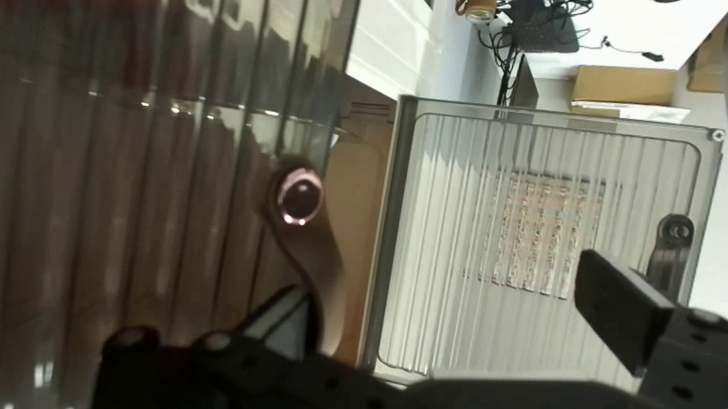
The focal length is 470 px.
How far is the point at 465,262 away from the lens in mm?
360

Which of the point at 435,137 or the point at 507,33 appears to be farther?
the point at 507,33

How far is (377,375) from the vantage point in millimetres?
87

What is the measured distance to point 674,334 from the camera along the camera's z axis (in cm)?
10.7

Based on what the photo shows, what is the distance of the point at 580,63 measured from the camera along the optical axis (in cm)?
257.7

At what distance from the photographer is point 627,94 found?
254.9 cm

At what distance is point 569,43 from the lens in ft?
7.038

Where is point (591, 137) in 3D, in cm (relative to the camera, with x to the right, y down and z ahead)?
(15.5, -4.5, 32.7)

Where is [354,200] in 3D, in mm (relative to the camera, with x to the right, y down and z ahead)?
(-8, -3, 382)

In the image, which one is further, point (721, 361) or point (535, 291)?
point (535, 291)

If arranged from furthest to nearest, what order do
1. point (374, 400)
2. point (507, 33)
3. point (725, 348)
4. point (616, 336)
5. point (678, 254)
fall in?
point (507, 33), point (678, 254), point (616, 336), point (725, 348), point (374, 400)

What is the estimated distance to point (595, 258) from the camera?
0.502 ft

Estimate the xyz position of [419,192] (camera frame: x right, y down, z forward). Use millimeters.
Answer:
(41, -9, 351)

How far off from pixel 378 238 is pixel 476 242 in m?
0.075

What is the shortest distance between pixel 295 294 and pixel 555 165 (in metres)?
0.270

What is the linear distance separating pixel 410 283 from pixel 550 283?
0.103m

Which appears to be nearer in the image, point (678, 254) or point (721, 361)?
point (721, 361)

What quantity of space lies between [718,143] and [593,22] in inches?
69.72

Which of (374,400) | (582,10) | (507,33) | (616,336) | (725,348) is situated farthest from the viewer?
(507,33)

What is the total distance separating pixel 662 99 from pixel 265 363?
9.545 feet

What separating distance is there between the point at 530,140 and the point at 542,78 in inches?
106.23

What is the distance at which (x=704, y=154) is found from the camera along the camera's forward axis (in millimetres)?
308

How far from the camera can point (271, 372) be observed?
0.312ft
